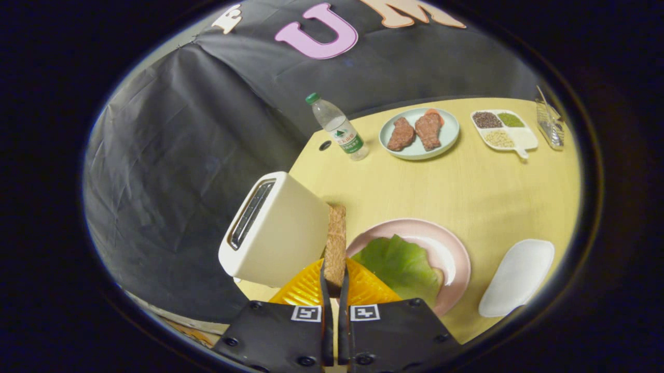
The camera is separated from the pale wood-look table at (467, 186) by 23.5 cm.
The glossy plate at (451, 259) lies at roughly 17.9 cm from the camera.
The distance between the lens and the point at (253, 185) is 73.1 cm.
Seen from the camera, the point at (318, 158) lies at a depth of 58.9 cm.
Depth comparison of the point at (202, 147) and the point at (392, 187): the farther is the point at (202, 147).
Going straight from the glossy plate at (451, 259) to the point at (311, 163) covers 53.8 cm.
